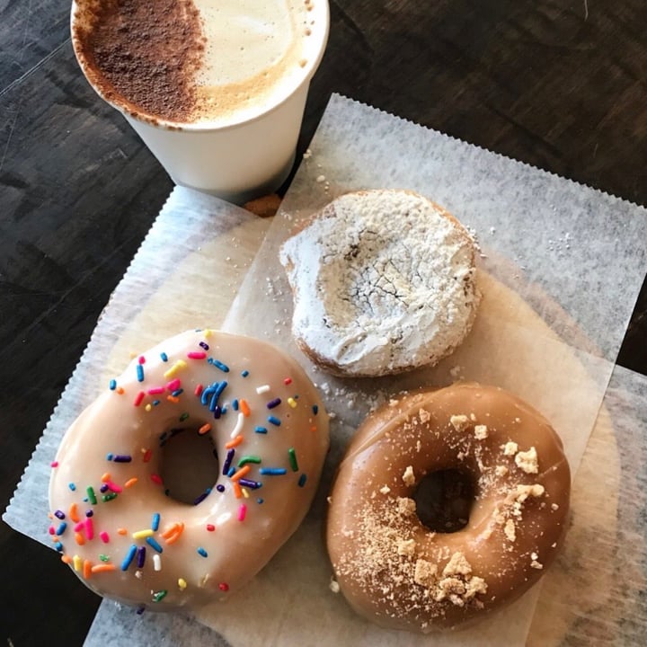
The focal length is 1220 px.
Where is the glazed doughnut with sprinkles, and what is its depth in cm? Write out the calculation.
Location: (149, 491)
Endpoints: (82, 578), (295, 362)
Size in the image = √((295 - 82)² + (578 - 362)²) = 303 px
Physical size ≈ 10.2 cm
Distance from the camera = focal length × physical size / size in the image = 1220 × 10.2 / 303 = 41.1 cm
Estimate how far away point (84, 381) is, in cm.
44.1
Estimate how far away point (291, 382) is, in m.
0.414
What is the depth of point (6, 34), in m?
0.465
